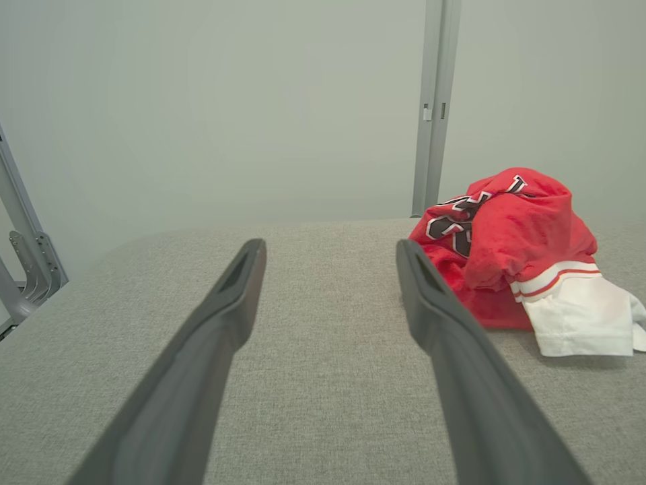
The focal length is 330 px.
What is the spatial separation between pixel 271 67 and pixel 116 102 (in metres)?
0.359

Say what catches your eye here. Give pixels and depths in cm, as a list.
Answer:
- garment [509, 235]: 24.6 cm

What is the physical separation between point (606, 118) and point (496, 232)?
0.765 metres

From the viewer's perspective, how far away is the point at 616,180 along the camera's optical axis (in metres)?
0.800

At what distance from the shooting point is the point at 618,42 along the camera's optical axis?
0.657 meters

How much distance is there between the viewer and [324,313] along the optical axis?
0.314 metres

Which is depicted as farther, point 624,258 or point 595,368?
point 624,258

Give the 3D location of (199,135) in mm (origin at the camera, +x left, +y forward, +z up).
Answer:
(286, 749, 248)

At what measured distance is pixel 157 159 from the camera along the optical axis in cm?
77.3

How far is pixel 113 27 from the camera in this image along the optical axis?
25.28 inches

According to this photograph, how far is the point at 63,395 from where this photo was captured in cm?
25.4

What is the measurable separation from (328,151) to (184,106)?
13.36 inches

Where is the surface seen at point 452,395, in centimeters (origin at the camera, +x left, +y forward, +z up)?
(-2.7, 6.8, -3.2)

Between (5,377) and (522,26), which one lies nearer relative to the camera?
(5,377)

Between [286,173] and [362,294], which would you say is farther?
[286,173]

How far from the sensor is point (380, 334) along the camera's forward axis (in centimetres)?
28.7

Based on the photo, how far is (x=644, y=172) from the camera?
0.789m

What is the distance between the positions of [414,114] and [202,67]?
1.560 feet
